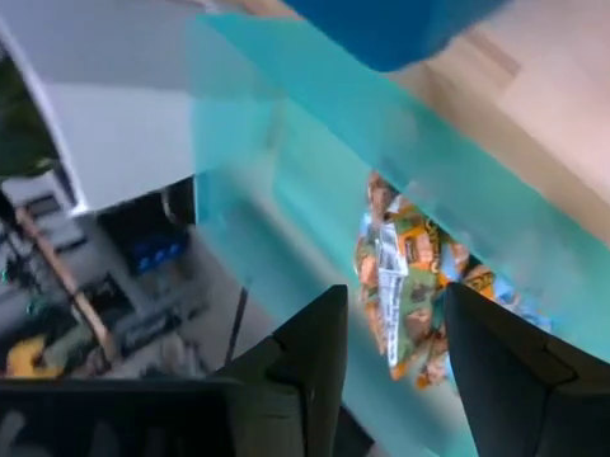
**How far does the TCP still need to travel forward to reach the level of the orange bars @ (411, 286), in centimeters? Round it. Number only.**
11

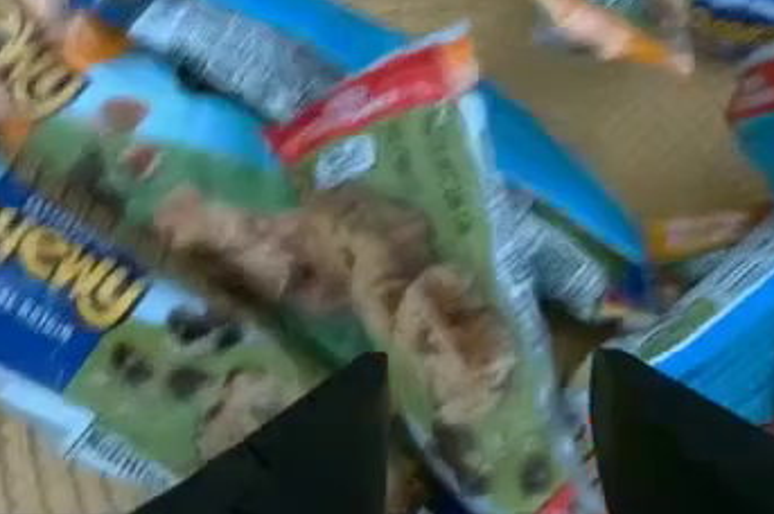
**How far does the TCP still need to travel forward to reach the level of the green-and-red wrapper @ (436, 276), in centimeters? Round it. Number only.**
3

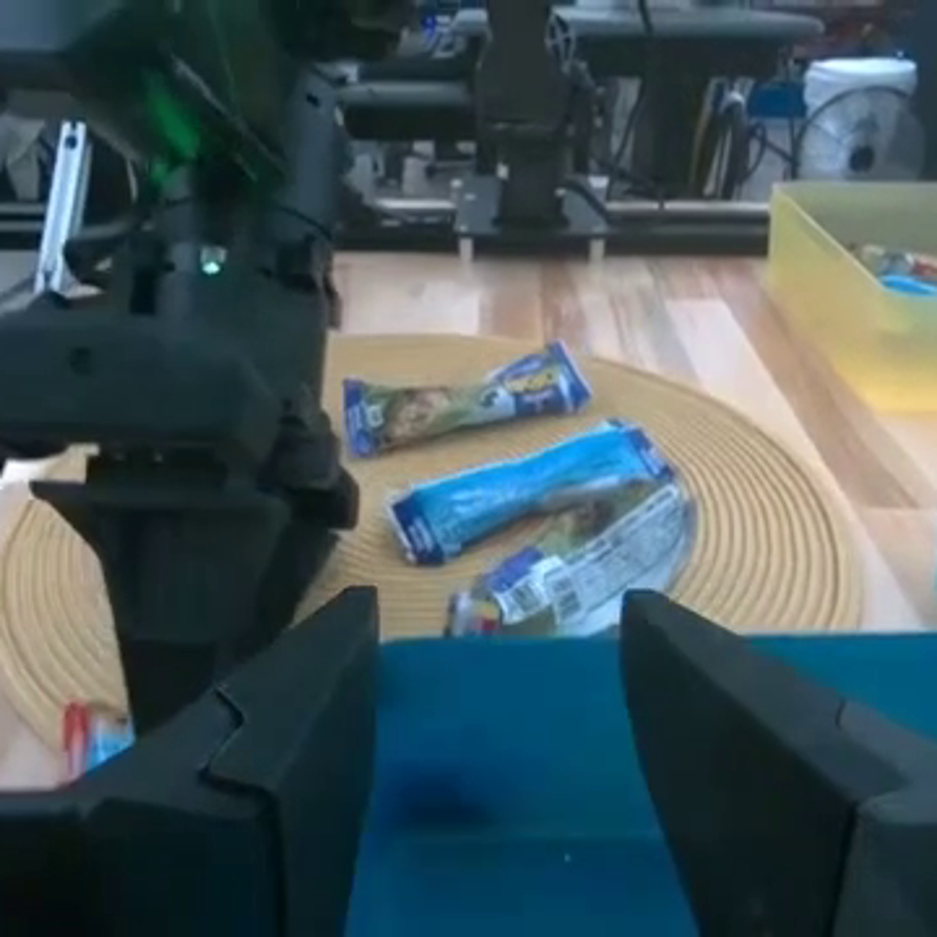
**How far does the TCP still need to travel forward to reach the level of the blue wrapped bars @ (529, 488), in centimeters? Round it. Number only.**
24

